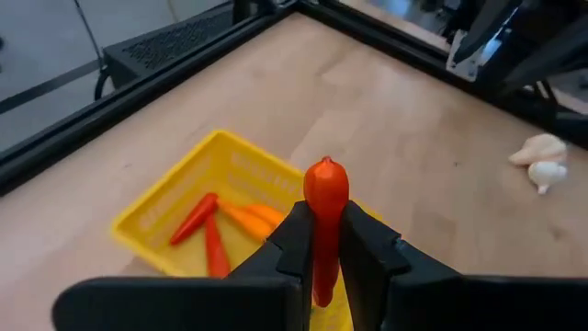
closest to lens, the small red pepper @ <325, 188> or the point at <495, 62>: The small red pepper @ <325, 188>.
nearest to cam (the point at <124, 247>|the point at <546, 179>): The point at <124, 247>.
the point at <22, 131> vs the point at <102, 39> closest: The point at <22, 131>.
